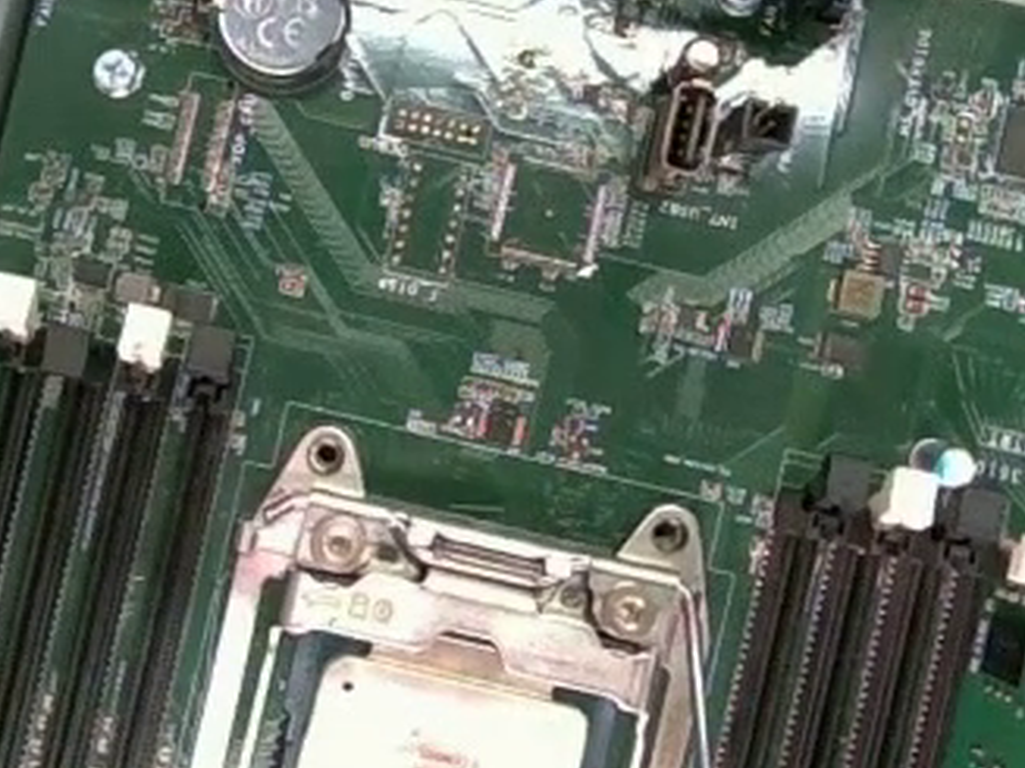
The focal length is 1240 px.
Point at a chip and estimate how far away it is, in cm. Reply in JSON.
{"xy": [1010, 637], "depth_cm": 17.9}
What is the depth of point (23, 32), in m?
0.203
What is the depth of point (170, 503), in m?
0.196
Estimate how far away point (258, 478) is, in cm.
19.8
